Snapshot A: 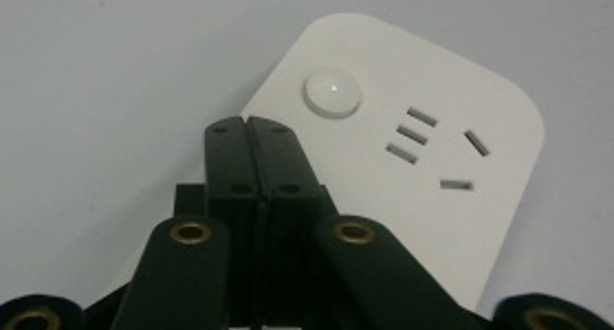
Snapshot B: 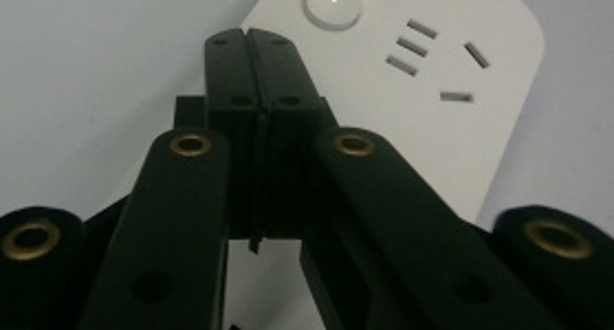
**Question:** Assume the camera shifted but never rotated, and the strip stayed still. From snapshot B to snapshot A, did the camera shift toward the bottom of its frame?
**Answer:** no

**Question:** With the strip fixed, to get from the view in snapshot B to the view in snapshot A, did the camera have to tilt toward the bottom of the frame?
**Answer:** no

